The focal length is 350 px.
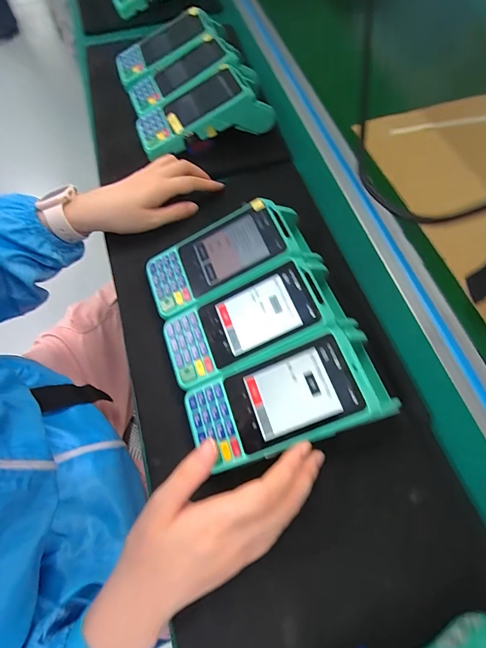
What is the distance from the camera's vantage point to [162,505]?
0.778ft

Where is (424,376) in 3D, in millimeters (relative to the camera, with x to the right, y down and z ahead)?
(180, 52, 352)

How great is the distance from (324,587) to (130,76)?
685 mm

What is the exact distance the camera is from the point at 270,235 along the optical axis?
13.68 inches

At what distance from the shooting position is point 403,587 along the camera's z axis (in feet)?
0.862

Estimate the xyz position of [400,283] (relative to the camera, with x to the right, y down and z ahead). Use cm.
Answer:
(18.0, -4.6, 40.6)

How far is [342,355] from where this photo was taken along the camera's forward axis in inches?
11.19

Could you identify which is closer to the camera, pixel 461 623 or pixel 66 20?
pixel 461 623

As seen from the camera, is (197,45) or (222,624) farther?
(197,45)

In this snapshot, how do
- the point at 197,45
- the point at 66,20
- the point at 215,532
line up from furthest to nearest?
the point at 66,20
the point at 197,45
the point at 215,532

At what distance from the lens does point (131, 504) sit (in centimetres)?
39.3

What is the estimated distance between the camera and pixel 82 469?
0.372 metres

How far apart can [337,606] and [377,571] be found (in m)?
0.039

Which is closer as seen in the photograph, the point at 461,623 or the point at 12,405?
the point at 461,623

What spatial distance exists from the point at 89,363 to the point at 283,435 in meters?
0.409

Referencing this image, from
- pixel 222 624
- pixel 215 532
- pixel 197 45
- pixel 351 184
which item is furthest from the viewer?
pixel 197 45

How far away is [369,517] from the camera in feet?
0.953

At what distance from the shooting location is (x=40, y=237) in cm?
38.4

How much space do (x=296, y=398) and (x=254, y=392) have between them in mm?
36

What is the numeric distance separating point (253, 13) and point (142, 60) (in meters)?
0.315

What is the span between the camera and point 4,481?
25.3cm

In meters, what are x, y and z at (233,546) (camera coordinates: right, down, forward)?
(-0.006, 0.146, 0.233)

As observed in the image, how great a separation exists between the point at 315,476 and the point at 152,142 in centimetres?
44.1
